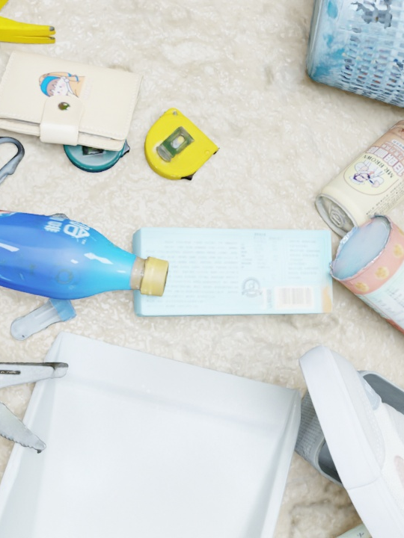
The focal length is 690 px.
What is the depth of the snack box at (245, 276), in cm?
60.5
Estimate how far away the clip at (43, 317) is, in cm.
58.5
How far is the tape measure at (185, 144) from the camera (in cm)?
61.4
